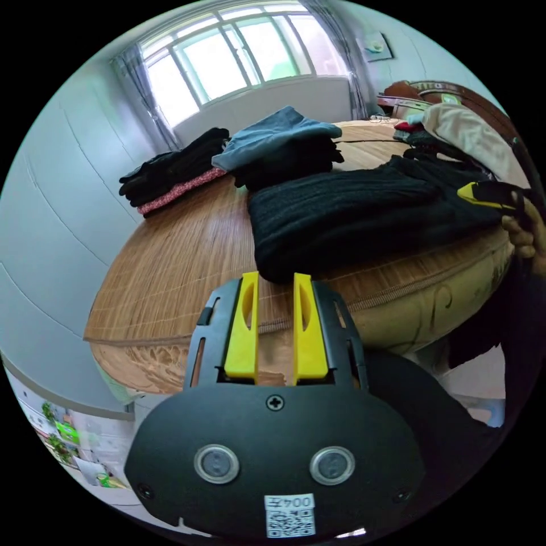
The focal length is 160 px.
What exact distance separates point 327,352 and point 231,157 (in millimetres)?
460

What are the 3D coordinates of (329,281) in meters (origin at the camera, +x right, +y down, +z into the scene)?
(0.072, 0.005, 0.205)

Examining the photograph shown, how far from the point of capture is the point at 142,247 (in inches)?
19.32

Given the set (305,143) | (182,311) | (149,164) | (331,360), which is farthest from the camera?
(149,164)

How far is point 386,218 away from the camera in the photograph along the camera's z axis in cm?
16.4

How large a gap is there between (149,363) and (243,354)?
0.29 metres

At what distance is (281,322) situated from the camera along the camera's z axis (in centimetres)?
19.3

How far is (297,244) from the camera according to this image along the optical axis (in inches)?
7.39

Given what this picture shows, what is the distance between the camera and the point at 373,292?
0.18 m

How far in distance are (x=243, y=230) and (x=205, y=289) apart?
15.3 centimetres

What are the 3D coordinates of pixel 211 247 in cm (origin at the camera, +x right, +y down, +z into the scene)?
(-13.7, -6.6, 33.0)

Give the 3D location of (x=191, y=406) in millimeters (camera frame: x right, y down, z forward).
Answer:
(-30, 46, 41)

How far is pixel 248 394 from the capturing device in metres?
0.05

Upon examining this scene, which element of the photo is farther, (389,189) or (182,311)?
(182,311)

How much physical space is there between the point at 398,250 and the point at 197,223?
0.49 meters

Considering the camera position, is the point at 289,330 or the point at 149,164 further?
the point at 149,164

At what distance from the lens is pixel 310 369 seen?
0.205ft

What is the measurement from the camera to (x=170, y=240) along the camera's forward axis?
43.0cm

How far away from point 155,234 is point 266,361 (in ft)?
2.10

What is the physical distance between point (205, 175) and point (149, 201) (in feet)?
1.12

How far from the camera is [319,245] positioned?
0.18 meters

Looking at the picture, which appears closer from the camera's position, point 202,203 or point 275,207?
point 275,207

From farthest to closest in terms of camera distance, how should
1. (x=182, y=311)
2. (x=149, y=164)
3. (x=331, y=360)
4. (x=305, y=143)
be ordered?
(x=149, y=164) > (x=305, y=143) > (x=182, y=311) > (x=331, y=360)
